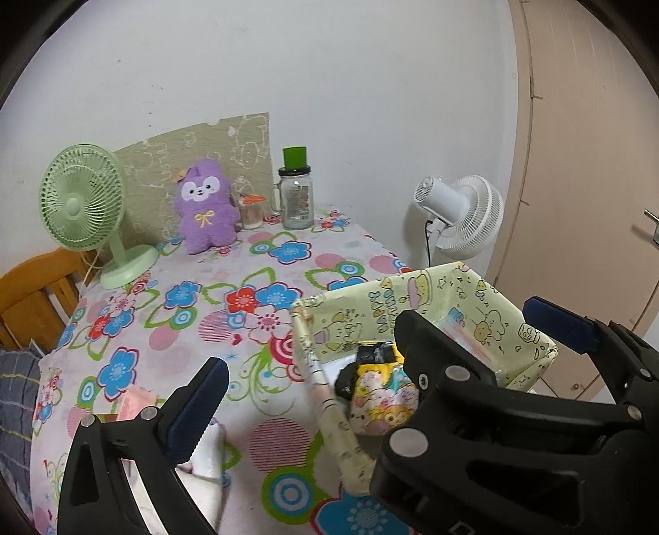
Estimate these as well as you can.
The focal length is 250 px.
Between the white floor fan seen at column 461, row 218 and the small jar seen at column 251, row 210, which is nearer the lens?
small jar
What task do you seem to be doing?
You seem to be putting items into or taking them out of the yellow patterned fabric bin.
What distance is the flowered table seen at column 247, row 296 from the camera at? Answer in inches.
14.8
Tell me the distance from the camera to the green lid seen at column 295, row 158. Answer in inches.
19.0
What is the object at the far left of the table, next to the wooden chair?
A green fan
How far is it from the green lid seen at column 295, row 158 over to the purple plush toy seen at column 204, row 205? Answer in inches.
8.6
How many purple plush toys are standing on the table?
One
